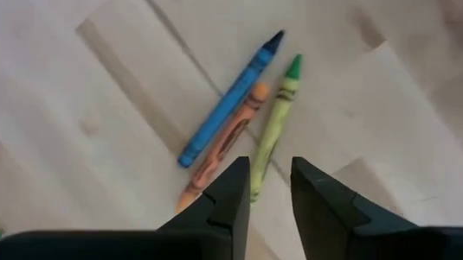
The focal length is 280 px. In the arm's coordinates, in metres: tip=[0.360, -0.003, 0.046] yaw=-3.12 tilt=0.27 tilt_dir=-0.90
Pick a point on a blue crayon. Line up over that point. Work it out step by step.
Blue crayon: pixel (226, 101)
Where the gripper would land: (283, 145)
Error right in the picture: about -0.030 m
Error up in the picture: about 0.025 m
Picture right, in the arm's axes = (cos(yaw), sin(yaw)) = (cos(-3.12), sin(-3.12)) = (-1.000, -0.022)
Picture up, in the arm's axes = (-sin(yaw), cos(yaw)) = (0.022, -1.000)
Move = error right * picture right + error up * picture up = -0.030 * (-1.000, -0.022) + 0.025 * (0.022, -1.000) = (0.031, -0.024) m
Target = tip + move = (0.360, -0.003) + (0.031, -0.024) = (0.391, -0.027) m
Length of the move = sqrt(0.031^2 + (-0.024)^2) = 0.039 m
Lined up before the move (within 0.02 m)? 0.039 >= 0.02, so no
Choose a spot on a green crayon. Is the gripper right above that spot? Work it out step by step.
Green crayon: pixel (276, 123)
Where the gripper would land: (283, 145)
Error right in the picture: about -0.004 m
Error up in the picture: about 0.013 m
Picture right, in the arm's axes = (cos(yaw), sin(yaw)) = (cos(-3.12), sin(-3.12)) = (-1.000, -0.022)
Picture up, in the arm's axes = (-sin(yaw), cos(yaw)) = (0.022, -1.000)
Move = error right * picture right + error up * picture up = -0.004 * (-1.000, -0.022) + 0.013 * (0.022, -1.000) = (0.004, -0.013) m
Target = tip + move = (0.360, -0.003) + (0.004, -0.013) = (0.364, -0.016) m
Length of the move = sqrt(0.004^2 + (-0.013)^2) = 0.014 m
Lined up (within 0.02 m)? 0.014 < 0.02, so yes
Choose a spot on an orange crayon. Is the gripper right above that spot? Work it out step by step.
Orange crayon: pixel (225, 144)
Where the gripper would land: (283, 145)
Error right in the picture: about -0.032 m
Error up in the picture: about 0.001 m
Picture right, in the arm's axes = (cos(yaw), sin(yaw)) = (cos(-3.12), sin(-3.12)) = (-1.000, -0.022)
Picture up, in the arm's axes = (-sin(yaw), cos(yaw)) = (0.022, -1.000)
Move = error right * picture right + error up * picture up = -0.032 * (-1.000, -0.022) + 0.001 * (0.022, -1.000) = (0.032, 0.000) m
Target = tip + move = (0.360, -0.003) + (0.032, 0.000) = (0.392, -0.003) m
Length of the move = sqrt(0.032^2 + 0.000^2) = 0.032 m
Lined up (within 0.02 m)? 0.032 >= 0.02, so no
